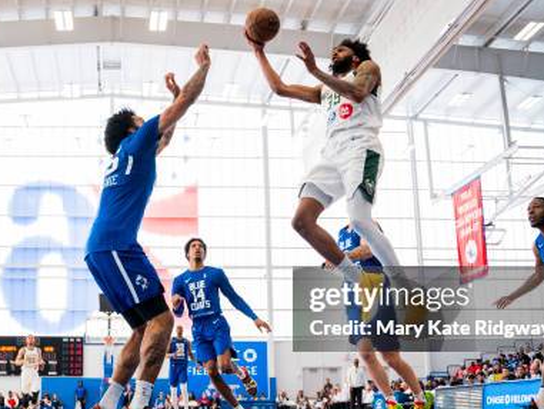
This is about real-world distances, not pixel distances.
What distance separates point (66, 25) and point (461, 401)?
14.3 meters

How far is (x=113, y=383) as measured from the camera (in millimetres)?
4741

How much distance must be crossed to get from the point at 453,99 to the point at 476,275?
994 centimetres

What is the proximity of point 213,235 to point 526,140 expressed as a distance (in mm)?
13839

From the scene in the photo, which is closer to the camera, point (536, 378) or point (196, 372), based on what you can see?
point (536, 378)

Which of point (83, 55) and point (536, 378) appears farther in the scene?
point (83, 55)

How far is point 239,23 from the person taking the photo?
2211cm

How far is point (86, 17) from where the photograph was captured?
22.0m

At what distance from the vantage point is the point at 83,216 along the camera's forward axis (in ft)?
101

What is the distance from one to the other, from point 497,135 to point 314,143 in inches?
462

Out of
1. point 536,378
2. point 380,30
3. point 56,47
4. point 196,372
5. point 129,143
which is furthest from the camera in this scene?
point 196,372

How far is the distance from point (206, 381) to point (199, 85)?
22661 millimetres

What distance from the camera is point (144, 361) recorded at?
462 centimetres

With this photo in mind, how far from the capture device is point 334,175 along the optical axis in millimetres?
5210

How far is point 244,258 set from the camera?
104 ft

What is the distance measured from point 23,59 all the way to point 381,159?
23.9m

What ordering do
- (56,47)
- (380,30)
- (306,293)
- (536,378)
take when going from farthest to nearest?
(306,293)
(56,47)
(380,30)
(536,378)

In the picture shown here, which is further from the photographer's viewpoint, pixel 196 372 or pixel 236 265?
pixel 236 265

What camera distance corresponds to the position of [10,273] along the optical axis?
2988 centimetres

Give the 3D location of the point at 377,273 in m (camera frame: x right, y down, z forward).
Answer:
(0.89, 0.59, 6.23)

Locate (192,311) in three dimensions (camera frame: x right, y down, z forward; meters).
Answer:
(-0.88, 1.17, 7.98)

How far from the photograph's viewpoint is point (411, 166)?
33.2 m

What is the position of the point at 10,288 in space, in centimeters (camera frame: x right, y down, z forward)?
(-1093, 350, 2972)
